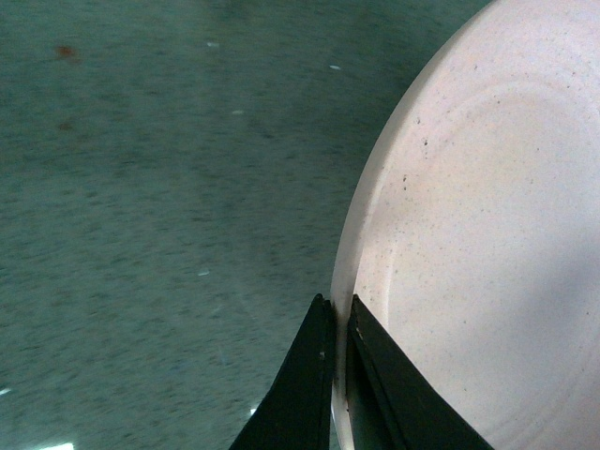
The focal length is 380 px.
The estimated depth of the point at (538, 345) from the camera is 16.1 cm.
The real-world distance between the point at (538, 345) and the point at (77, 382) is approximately 23.5 cm.
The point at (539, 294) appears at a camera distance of 15.7 cm.
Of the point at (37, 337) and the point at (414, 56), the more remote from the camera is the point at (414, 56).
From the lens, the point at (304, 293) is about 24.5 cm away.
